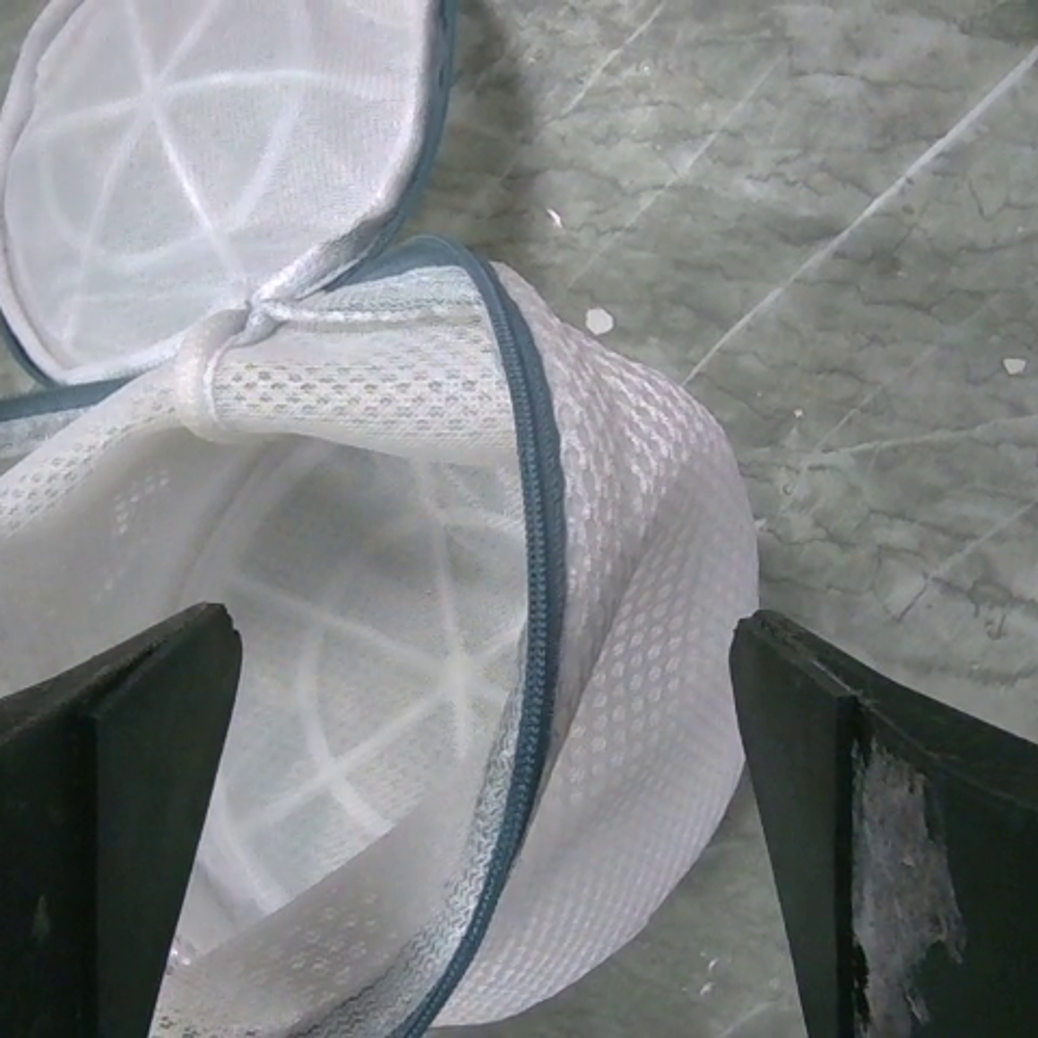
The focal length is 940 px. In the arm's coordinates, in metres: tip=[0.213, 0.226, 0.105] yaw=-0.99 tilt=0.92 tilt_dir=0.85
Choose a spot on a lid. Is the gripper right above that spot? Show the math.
Lid: pixel (217, 128)
Spot straight below the gripper: (624, 587)
Gap right in the picture ≈ -0.092 m
Gap up in the picture ≈ 0.114 m
Picture right, in the arm's axes = (cos(yaw), sin(yaw)) = (cos(-0.99), sin(-0.99)) = (0.549, -0.836)
Picture up, in the arm's axes = (-sin(yaw), cos(yaw)) = (0.836, 0.549)
Move = gap right × picture right + gap up × picture up = -0.092 × (0.549, -0.836) + 0.114 × (0.836, 0.549) = (0.045, 0.139) m
New position = tip + move = (0.213, 0.226) + (0.045, 0.139) = (0.258, 0.365) m
Distance to move = √(0.045² + 0.139²) = 0.146 m
Lined up (within 0.02 m)? 0.146 ≥ 0.02, so no
